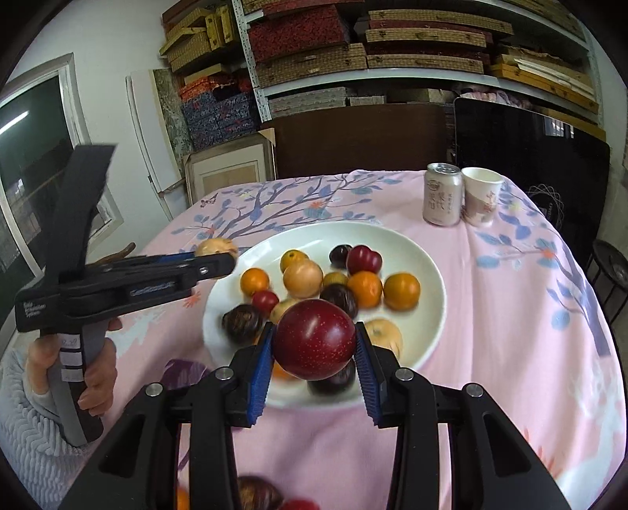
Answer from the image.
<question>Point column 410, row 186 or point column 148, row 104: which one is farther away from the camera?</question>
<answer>Point column 148, row 104.</answer>
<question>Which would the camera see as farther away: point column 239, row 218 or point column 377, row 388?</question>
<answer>Point column 239, row 218.</answer>
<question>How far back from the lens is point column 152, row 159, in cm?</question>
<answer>Approximately 110.1 cm.</answer>
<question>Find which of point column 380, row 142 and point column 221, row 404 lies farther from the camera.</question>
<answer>Point column 380, row 142.</answer>
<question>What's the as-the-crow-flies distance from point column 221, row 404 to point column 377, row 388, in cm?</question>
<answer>Approximately 5.0 cm.</answer>
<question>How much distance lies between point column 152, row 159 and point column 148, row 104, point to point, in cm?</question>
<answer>Approximately 36.6 cm.</answer>
